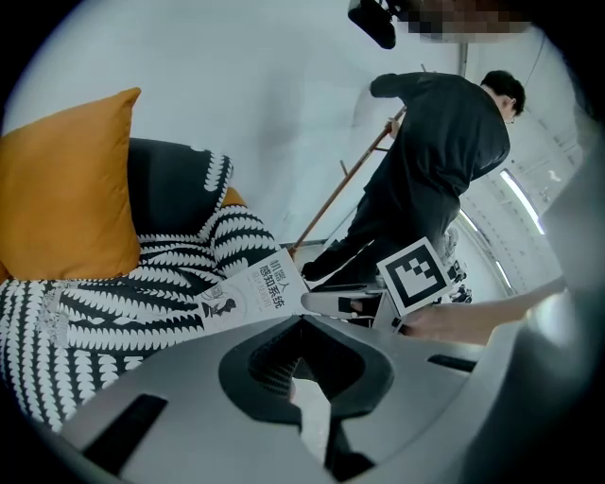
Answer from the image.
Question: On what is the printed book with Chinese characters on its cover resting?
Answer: The black and white patterned fabric

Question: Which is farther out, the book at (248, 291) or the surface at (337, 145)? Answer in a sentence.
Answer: It's the surface at (337, 145).

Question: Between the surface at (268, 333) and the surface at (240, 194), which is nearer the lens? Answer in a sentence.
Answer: The surface at (268, 333) is closer to the camera.

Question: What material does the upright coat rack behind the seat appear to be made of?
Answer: Wood

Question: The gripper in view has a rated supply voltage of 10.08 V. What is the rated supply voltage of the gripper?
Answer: 10.08 V

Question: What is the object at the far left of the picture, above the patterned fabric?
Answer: An orange cushion

